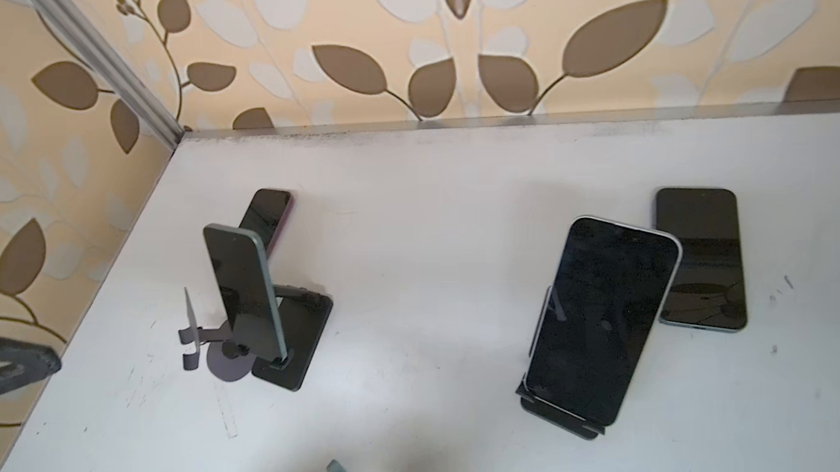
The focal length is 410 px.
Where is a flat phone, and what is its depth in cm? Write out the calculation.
Location: (701, 257)
Opposite edges: (694, 187), (704, 328)
Size in pixels = √((704 − 694)² + (328 − 187)²) = 141 px
Real size ≈ 14.8 cm
Depth = focal length × real size / size in pixels = 410 × 14.8 / 141 = 43.0 cm
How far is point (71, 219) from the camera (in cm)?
67.9
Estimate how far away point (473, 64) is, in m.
0.540
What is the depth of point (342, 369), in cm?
48.1
